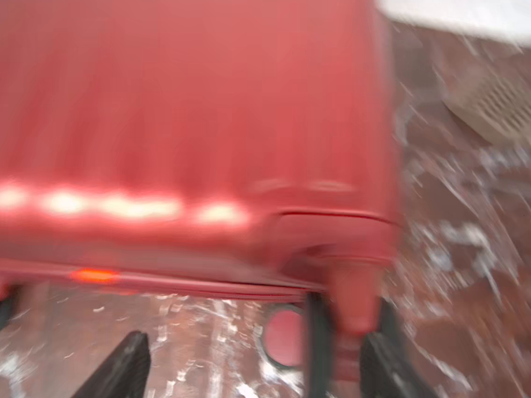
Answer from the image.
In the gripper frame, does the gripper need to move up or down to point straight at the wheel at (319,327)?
Go down.

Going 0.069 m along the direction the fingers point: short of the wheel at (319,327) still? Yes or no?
No

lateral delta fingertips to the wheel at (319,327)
From here, 0.033 m to the right.

